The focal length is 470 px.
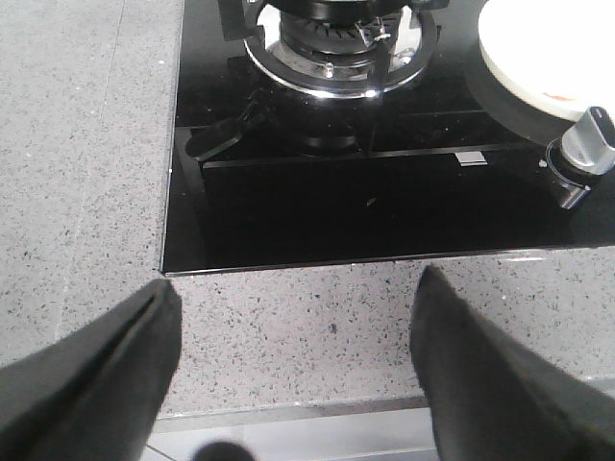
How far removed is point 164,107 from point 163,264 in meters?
0.150

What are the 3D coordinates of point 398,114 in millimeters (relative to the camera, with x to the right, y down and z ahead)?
(75, -79, 394)

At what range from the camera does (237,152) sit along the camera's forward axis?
0.368 meters

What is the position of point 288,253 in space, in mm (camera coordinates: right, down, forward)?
(-13, 30, 320)

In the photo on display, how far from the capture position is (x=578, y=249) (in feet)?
1.076

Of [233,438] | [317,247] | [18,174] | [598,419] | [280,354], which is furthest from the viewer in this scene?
[18,174]

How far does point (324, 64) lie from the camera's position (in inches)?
15.91

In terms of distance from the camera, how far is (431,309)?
10.9cm

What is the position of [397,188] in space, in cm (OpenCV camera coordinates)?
(6.6, -1.5, 35.1)

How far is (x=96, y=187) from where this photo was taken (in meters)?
0.349

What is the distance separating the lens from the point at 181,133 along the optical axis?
0.378 m

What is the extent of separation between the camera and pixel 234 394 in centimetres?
27.0

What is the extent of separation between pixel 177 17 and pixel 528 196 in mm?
360

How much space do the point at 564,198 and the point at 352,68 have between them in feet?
0.642

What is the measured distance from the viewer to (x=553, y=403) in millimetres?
68

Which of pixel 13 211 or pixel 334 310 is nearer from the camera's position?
pixel 334 310

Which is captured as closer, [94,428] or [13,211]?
[94,428]

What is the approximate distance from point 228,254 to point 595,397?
0.875ft

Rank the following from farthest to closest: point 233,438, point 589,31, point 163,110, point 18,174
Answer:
point 589,31
point 163,110
point 18,174
point 233,438

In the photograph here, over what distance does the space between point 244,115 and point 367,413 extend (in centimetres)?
24.4

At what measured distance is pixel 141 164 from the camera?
36.1 cm

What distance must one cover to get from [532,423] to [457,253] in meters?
0.262

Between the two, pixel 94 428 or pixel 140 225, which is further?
pixel 140 225
